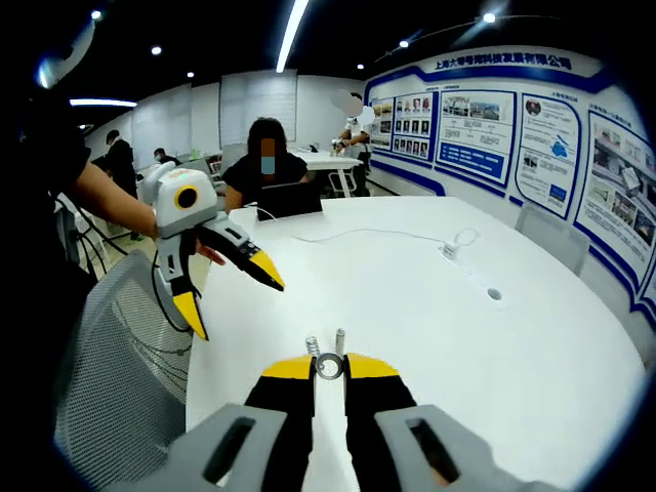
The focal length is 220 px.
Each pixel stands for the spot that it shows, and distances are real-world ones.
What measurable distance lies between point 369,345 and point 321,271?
0.20m

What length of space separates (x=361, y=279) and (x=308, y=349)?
19.4 centimetres

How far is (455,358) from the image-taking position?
0.26 metres

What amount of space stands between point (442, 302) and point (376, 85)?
463.4 centimetres

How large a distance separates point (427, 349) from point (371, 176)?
4.63 m

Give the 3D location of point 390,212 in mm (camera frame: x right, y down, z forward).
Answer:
(216, -154, 776)

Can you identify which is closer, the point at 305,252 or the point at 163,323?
the point at 163,323

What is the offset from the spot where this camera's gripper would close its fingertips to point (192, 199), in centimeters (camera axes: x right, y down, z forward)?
(-15.2, -12.0, 6.3)

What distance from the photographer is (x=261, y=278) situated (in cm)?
21.3

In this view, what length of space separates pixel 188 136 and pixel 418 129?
4.45 meters

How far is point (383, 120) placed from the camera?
11.368ft

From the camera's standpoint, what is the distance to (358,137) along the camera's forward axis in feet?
7.45

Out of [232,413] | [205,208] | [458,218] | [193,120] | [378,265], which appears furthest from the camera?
[193,120]

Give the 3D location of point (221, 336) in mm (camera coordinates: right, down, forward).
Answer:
(-174, 131, 292)

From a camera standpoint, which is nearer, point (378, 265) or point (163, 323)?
point (163, 323)

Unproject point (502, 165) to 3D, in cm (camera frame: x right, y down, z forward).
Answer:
(173.6, -90.2, 154.7)

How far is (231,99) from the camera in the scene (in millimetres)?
3269

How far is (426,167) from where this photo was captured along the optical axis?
108.36 inches

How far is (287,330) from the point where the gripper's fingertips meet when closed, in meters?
0.21

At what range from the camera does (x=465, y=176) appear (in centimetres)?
210.0

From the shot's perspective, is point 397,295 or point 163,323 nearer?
point 163,323

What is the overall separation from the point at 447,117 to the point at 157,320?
312.9 centimetres

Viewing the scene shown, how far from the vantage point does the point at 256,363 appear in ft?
0.85

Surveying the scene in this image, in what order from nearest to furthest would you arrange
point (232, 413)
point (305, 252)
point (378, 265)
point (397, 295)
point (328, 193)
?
1. point (232, 413)
2. point (397, 295)
3. point (378, 265)
4. point (305, 252)
5. point (328, 193)

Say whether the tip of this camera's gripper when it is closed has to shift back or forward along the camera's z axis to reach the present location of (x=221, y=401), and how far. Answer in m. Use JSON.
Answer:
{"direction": "forward", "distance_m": 0.075}

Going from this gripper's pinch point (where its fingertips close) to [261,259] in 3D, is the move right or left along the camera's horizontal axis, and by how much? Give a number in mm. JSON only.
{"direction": "left", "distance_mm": 76}

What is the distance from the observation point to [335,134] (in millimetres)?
4272
